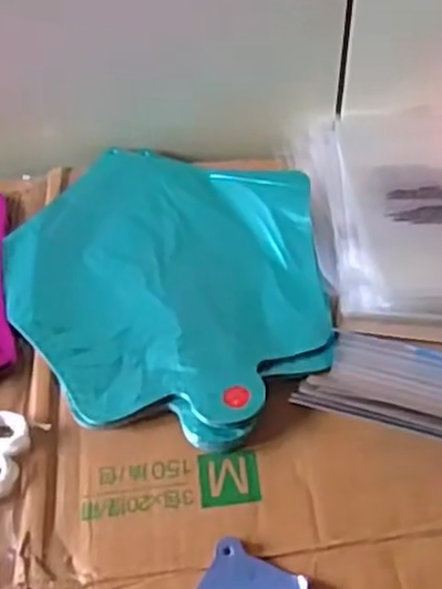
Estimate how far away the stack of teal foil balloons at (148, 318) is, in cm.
51.8
